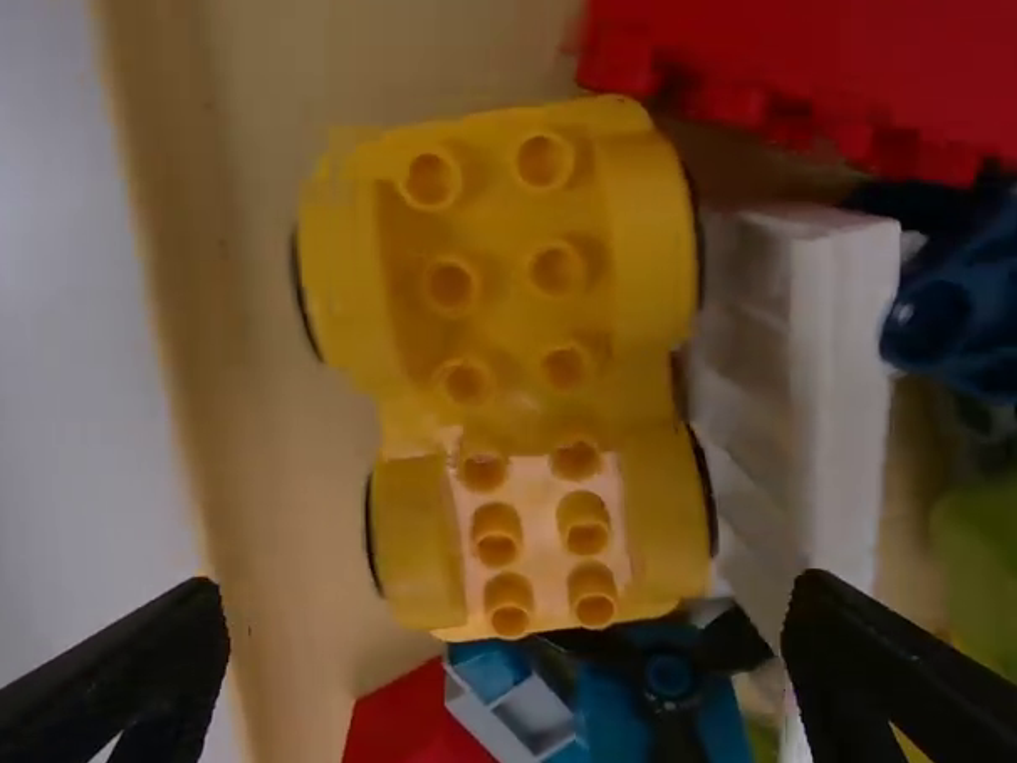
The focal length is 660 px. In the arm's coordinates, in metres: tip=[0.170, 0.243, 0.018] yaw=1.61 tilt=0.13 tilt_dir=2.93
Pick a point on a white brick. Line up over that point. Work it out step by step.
White brick: at (819, 368)
Going straight down, the gripper lands at: (504, 543)
Offset right in the picture ≈ 0.045 m
Offset up in the picture ≈ 0.033 m
Picture right, in the arm's axes = (cos(yaw), sin(yaw)) = (cos(1.61), sin(1.61)) = (-0.039, 0.999)
Picture up, in the arm's axes = (-sin(yaw), cos(yaw)) = (-0.999, -0.039)
Move = offset right × picture right + offset up × picture up = 0.045 × (-0.039, 0.999) + 0.033 × (-0.999, -0.039) = (-0.035, 0.044) m
Target = tip + move = (0.170, 0.243) + (-0.035, 0.044) = (0.135, 0.287) m
Distance to move = √((-0.035)² + 0.044²) = 0.056 m
Lined up before moving (within 0.02 m)? 0.056 ≥ 0.02, so no
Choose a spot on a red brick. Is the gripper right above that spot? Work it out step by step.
Red brick: at (794, 51)
Going straight down, the gripper lands at: (504, 543)
Offset right in the picture ≈ 0.040 m
Offset up in the picture ≈ 0.075 m
Picture right, in the arm's axes = (cos(yaw), sin(yaw)) = (cos(1.61), sin(1.61)) = (-0.039, 0.999)
Picture up, in the arm's axes = (-sin(yaw), cos(yaw)) = (-0.999, -0.039)
Move = offset right × picture right + offset up × picture up = 0.040 × (-0.039, 0.999) + 0.075 × (-0.999, -0.039) = (-0.076, 0.037) m
Target = tip + move = (0.170, 0.243) + (-0.076, 0.037) = (0.094, 0.280) m
Distance to move = √((-0.076)² + 0.037²) = 0.085 m
Lined up (within 0.02 m)? 0.085 ≥ 0.02, so no
